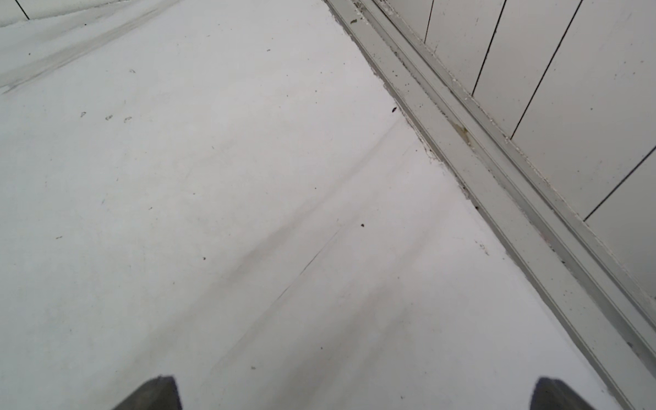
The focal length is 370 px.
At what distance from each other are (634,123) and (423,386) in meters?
0.196

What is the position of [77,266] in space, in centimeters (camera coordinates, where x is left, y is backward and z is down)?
(13.2, -20.9, 3.0)

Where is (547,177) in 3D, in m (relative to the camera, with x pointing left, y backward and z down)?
(-0.164, -0.263, -0.019)

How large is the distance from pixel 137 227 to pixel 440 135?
0.701 feet

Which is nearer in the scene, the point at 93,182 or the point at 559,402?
the point at 559,402

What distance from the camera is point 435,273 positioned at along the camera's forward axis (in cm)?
20.0

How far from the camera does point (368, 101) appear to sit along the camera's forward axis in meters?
0.278

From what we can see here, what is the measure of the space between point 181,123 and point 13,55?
0.158m

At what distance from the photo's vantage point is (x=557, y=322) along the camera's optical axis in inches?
7.17

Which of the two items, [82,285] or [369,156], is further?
[369,156]

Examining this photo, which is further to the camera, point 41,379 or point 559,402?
point 41,379

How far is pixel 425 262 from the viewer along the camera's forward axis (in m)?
0.205

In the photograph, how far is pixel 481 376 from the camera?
17.0 cm

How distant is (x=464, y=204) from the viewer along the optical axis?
225 mm

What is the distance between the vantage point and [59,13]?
1.196ft

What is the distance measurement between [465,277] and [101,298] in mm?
189

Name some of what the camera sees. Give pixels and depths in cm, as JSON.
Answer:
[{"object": "aluminium rail", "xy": [498, 178], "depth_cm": 25.7}]

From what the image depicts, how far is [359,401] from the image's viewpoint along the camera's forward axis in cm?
16.7
